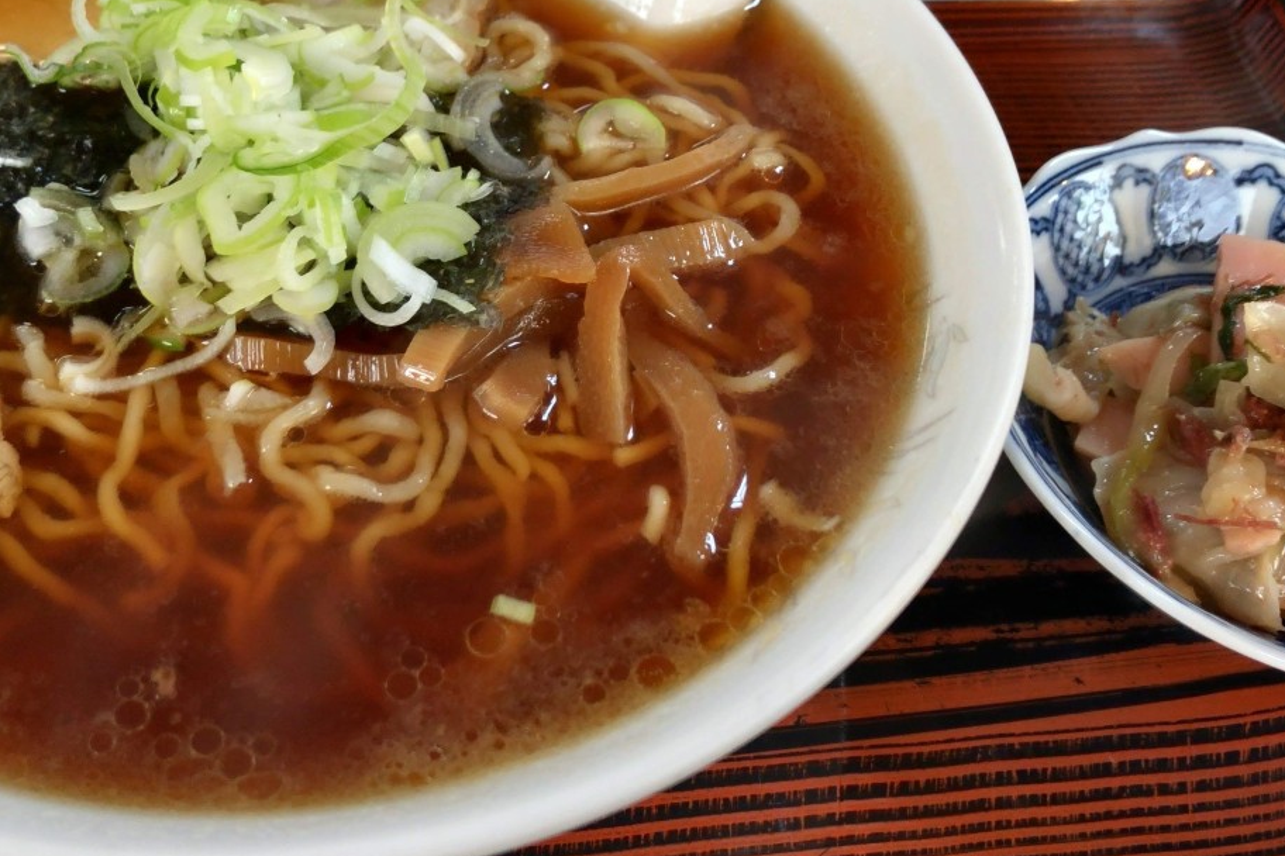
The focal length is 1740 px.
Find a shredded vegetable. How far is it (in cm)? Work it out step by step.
Location: (282, 140)
Opposite edges: (73, 10), (472, 300)
Apparent size = √((472 - 73)² + (300 - 10)²) = 493 px
Real size ≈ 7.5 cm
Depth = focal length × real size / apparent size = 1740 × 7.5 / 493 = 26.5 cm
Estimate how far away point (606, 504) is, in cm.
26.1
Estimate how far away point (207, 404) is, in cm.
26.5
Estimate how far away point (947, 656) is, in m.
0.28
